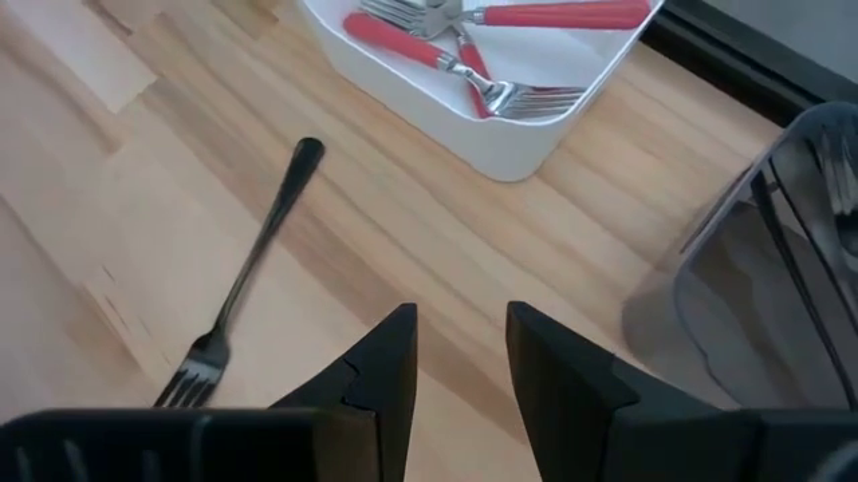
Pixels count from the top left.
From the camera's view, which side of the dark fork located at x=197, y=375 should I push, right or left, to slide it away from the red handle located at x=365, y=27? Answer: right
To crop the red handle located at x=365, y=27 out of the photo while keeping the dark fork located at x=197, y=375, which edge should you trim from: top or bottom? Answer: top
Suppose the dark fork located at x=197, y=375 and the red handle located at x=365, y=27 trade spots. Would the dark fork located at x=197, y=375 then be the one farther right in the image? Answer: yes
